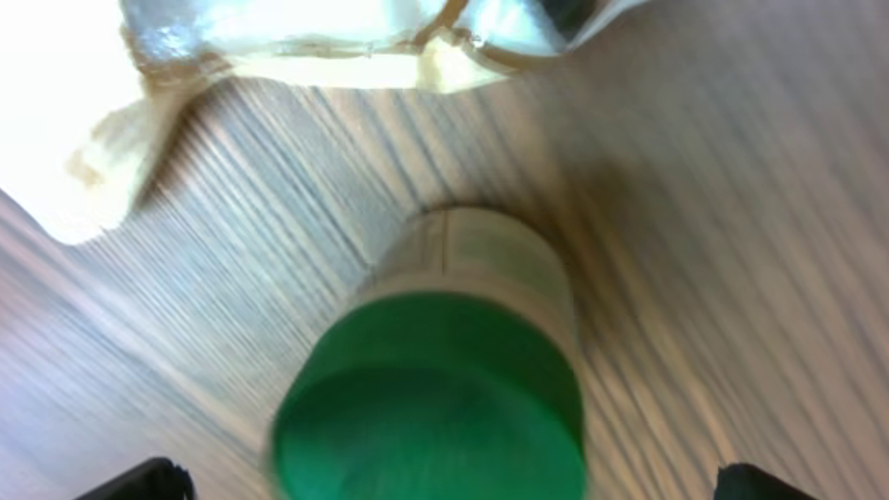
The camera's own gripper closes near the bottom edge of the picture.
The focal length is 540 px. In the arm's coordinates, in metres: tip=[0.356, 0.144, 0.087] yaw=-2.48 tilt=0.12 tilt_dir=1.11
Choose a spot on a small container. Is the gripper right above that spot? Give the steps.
Small container: pixel (428, 436)
Going straight down, the gripper lands at: (467, 459)
Gap right in the picture ≈ -0.007 m
Gap up in the picture ≈ 0.004 m
Picture right, in the arm's axes = (cos(yaw), sin(yaw)) = (cos(-2.48), sin(-2.48)) = (-0.789, -0.614)
Picture up, in the arm's axes = (-sin(yaw), cos(yaw)) = (0.614, -0.789)
Move = gap right × picture right + gap up × picture up = -0.007 × (-0.789, -0.614) + 0.004 × (0.614, -0.789) = (0.008, 0.001) m
Target = tip + move = (0.356, 0.144) + (0.008, 0.001) = (0.364, 0.145) m
Distance to move = √(0.008² + 0.001²) = 0.008 m
Lined up (within 0.02 m)? 0.008 < 0.02, so yes
